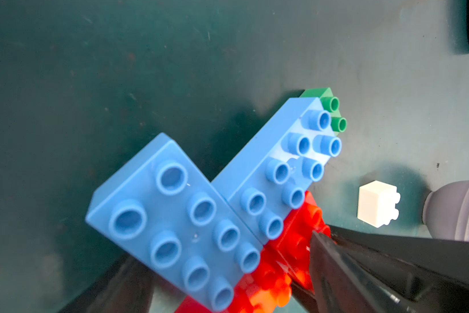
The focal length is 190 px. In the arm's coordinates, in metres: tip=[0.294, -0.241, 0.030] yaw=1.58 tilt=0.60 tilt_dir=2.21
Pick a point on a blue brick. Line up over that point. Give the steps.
Blue brick: pixel (158, 208)
Going straight down, the gripper lands at: (235, 245)
Offset right in the picture ≈ -0.036 m
Offset up in the picture ≈ 0.031 m
Picture right, in the arm's axes = (cos(yaw), sin(yaw)) = (cos(1.58), sin(1.58)) = (-0.009, 1.000)
Picture up, in the arm's axes = (-sin(yaw), cos(yaw)) = (-1.000, -0.009)
Move = offset right · picture right + offset up · picture up = -0.036 · (-0.009, 1.000) + 0.031 · (-1.000, -0.009) = (-0.031, -0.036) m
New position = tip + move = (0.294, -0.241) + (-0.031, -0.036) = (0.263, -0.277) m
Length of the move = √((-0.031)² + (-0.036)²) = 0.048 m
Already lined up (within 0.02 m)? 0.048 ≥ 0.02, so no
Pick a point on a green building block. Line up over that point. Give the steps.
Green building block: pixel (327, 103)
Going straight down, the gripper lands at: (235, 245)
Offset right in the picture ≈ 0.066 m
Offset up in the picture ≈ 0.066 m
Picture right, in the arm's axes = (cos(yaw), sin(yaw)) = (cos(1.58), sin(1.58)) = (-0.009, 1.000)
Picture up, in the arm's axes = (-sin(yaw), cos(yaw)) = (-1.000, -0.009)
Move = offset right · picture right + offset up · picture up = 0.066 · (-0.009, 1.000) + 0.066 · (-1.000, -0.009) = (-0.067, 0.065) m
New position = tip + move = (0.294, -0.241) + (-0.067, 0.065) = (0.227, -0.176) m
Length of the move = √((-0.067)² + 0.065²) = 0.093 m
Already lined up (within 0.02 m)? 0.093 ≥ 0.02, so no
